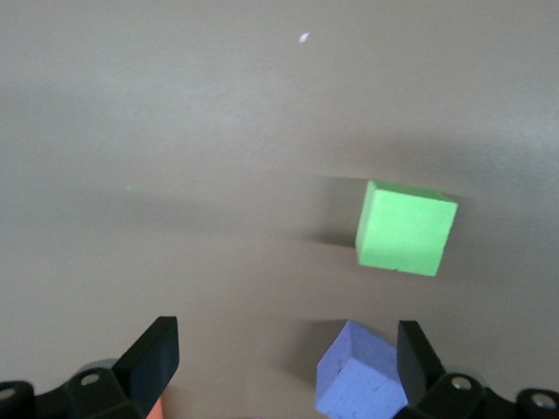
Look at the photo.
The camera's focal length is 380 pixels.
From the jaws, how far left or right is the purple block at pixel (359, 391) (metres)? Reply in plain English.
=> Around 0.049 m right.
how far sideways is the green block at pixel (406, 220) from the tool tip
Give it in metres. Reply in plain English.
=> From here, 0.081 m right.
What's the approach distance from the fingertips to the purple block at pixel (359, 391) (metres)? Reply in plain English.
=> 0.134 m forward.
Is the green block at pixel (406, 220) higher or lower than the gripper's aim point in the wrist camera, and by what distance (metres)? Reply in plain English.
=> Moving 0.035 m up aligns it.
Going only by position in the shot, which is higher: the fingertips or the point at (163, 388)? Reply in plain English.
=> In the shot, the fingertips appear higher than the point at (163, 388).
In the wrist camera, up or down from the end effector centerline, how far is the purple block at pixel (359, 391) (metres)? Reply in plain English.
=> It's 0.109 m down.
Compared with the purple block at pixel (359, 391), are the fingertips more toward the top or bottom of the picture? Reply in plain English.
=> The fingertips are closer to the top edge than the purple block at pixel (359, 391).
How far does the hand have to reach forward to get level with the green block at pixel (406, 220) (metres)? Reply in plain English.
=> Around 0.118 m to go.
